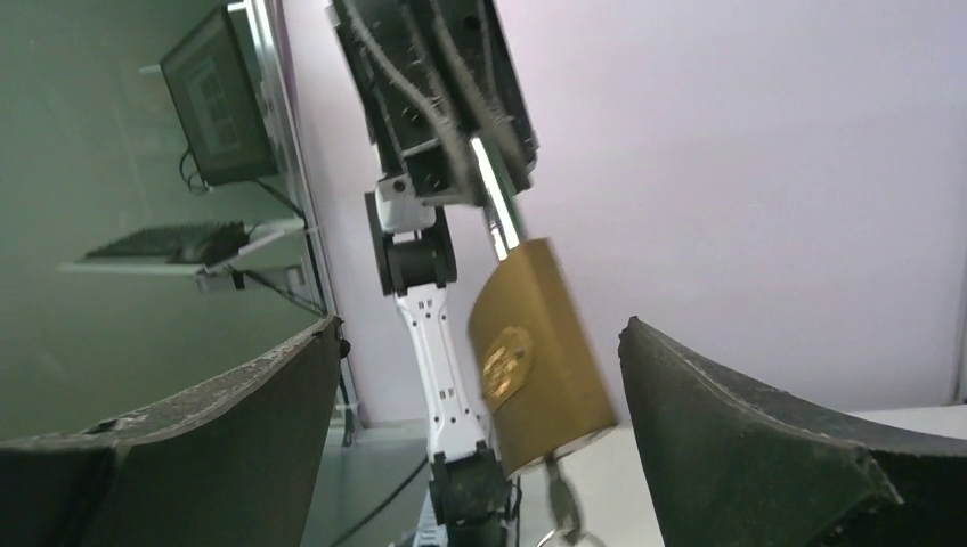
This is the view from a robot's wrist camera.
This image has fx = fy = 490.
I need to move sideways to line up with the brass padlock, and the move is 0.015 meters right.
